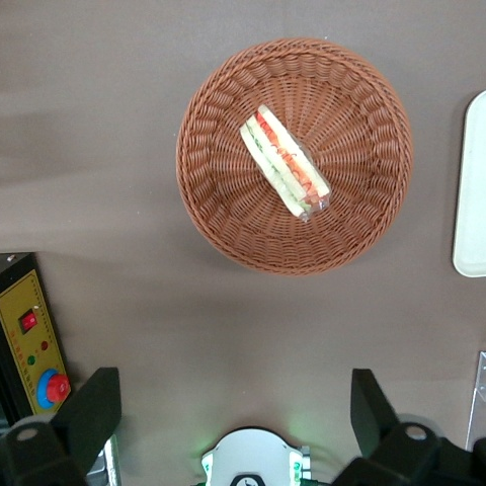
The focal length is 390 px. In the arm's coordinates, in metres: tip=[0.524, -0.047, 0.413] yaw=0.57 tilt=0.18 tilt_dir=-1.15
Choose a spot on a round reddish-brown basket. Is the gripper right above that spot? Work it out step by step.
Round reddish-brown basket: pixel (329, 96)
Where the gripper would land: (264, 189)
Gap right in the picture ≈ 0.084 m
Gap up in the picture ≈ 0.118 m
Picture right, in the arm's axes = (cos(yaw), sin(yaw)) = (cos(0.57), sin(0.57)) = (0.842, 0.540)
Picture up, in the arm's axes = (-sin(yaw), cos(yaw)) = (-0.540, 0.842)
Move = gap right × picture right + gap up × picture up = 0.084 × (0.842, 0.540) + 0.118 × (-0.540, 0.842) = (0.007, 0.145) m
New position = tip + move = (0.524, -0.047) + (0.007, 0.145) = (0.531, 0.098) m
Distance to move = √(0.007² + 0.145²) = 0.145 m
Lined up (within 0.02 m)? 0.145 ≥ 0.02, so no
